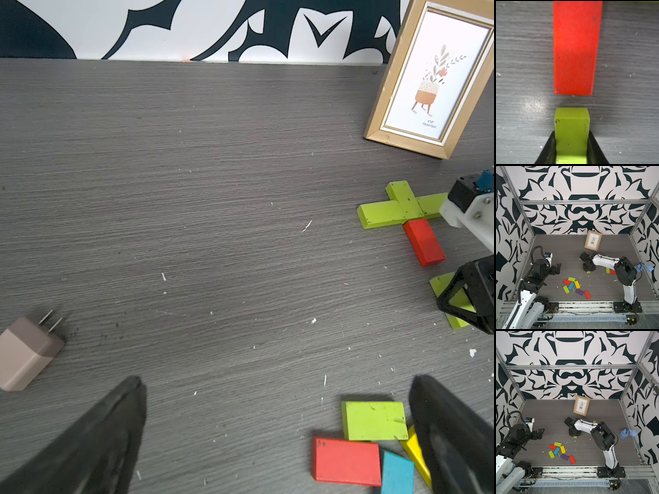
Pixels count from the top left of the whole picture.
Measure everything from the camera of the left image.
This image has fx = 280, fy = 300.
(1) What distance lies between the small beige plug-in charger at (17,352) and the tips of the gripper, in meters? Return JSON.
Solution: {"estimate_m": 0.271}
